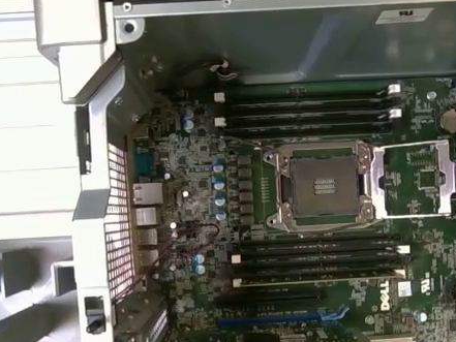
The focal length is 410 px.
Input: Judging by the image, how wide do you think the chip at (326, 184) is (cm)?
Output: 5.8
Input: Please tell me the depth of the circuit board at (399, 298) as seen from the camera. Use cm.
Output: 36.2
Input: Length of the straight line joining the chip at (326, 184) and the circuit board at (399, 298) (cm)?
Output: 12.1
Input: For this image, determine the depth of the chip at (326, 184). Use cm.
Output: 35.5
